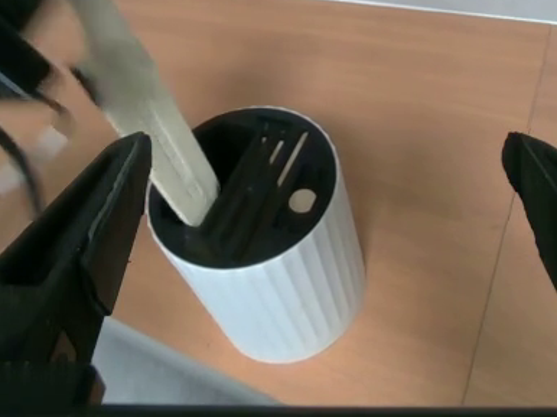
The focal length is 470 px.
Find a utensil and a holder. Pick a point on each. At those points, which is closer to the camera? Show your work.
Utensil: at (147, 114), depth ≈ 31.2 cm
Holder: at (274, 295), depth ≈ 35.7 cm
Compare the depths: 31.2 < 35.7
Closer: utensil
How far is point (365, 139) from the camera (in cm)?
63.7
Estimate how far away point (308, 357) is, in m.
0.46
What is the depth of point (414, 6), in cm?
73.3
